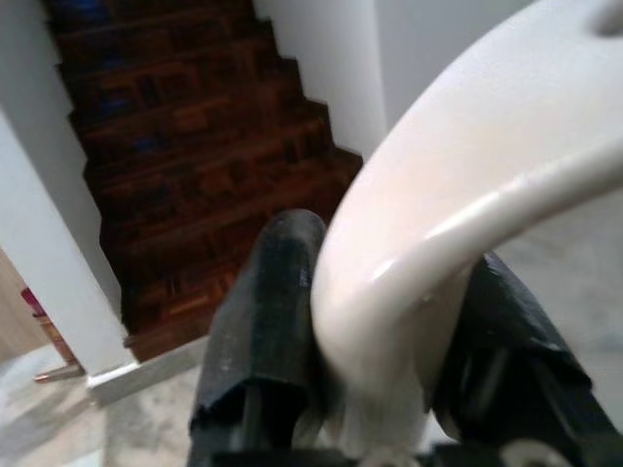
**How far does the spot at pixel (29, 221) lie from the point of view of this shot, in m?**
Approximately 0.881 m.

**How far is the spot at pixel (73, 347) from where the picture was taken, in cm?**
About 101.3 cm.

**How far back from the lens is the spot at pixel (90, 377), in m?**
The camera is 1.068 m from the spot at pixel (90, 377).

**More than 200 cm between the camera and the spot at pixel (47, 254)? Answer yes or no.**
No

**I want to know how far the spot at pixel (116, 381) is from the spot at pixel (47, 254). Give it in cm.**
It comes to 40.2 cm.

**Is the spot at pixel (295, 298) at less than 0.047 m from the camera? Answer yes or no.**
No

